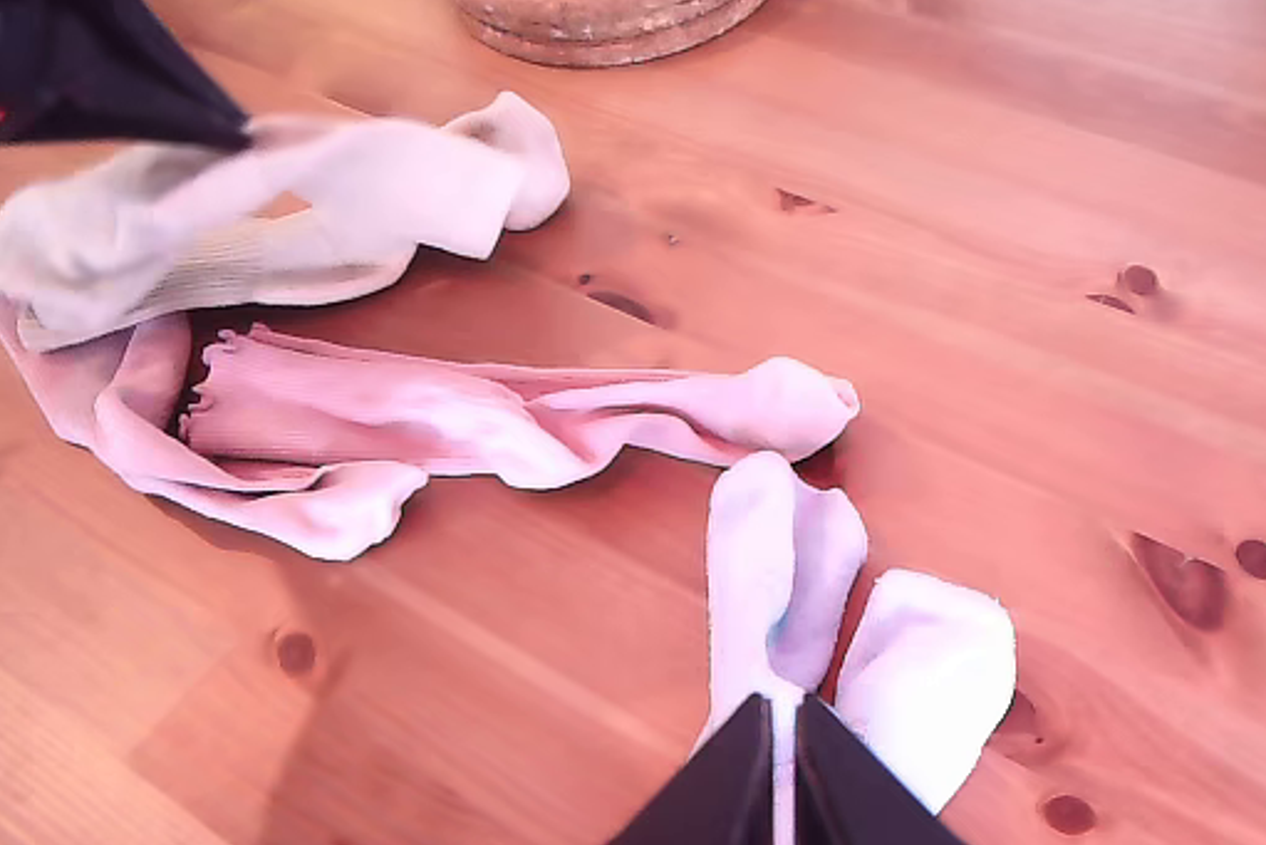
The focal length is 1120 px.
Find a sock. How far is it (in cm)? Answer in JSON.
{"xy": [139, 239], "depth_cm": 38.7}
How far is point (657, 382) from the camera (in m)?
0.385
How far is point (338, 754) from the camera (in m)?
0.344
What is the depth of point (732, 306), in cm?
44.5
